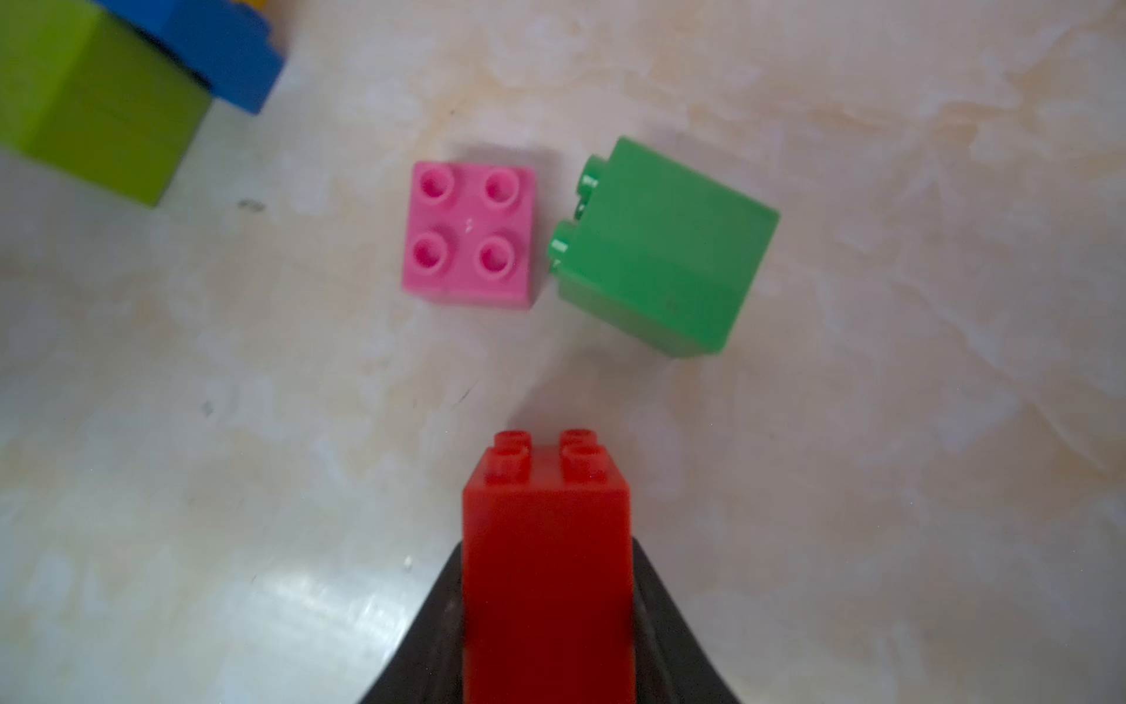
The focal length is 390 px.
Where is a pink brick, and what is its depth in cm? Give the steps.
Pixel: (467, 257)
Endpoints: (407, 229), (531, 238)
Size in pixels = sqrt((531 - 407)^2 + (238 - 229)^2) = 124 px
Real size ≈ 3.1 cm
Distance = focal length * real size / size in pixels = 390 * 3.1 / 124 = 9.8 cm
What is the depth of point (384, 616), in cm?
11.1
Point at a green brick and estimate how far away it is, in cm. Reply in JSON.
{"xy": [658, 255], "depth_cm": 8.5}
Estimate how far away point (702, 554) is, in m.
0.110
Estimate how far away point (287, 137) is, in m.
0.122
